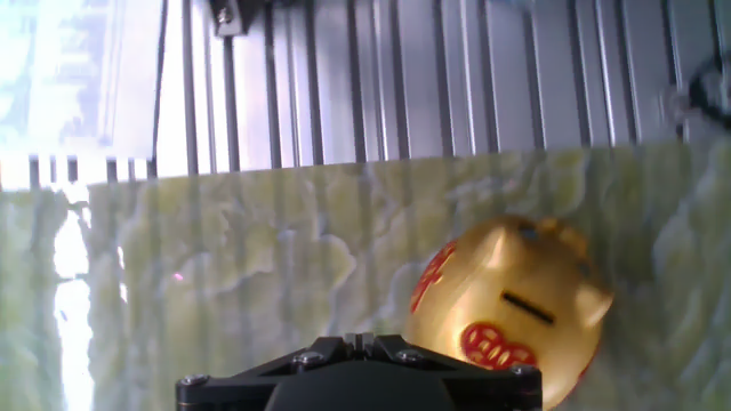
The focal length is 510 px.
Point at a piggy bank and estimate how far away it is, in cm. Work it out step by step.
Location: (511, 298)
Opposite edges: (434, 257), (598, 337)
Apparent size = sqrt((598 - 434)**2 + (337 - 257)**2) = 182 px
Physical size ~ 12.1 cm
Distance = focal length * physical size / apparent size = 510 * 12.1 / 182 = 33.9 cm
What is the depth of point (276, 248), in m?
0.468
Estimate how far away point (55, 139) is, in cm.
49.1
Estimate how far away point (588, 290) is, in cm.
32.9
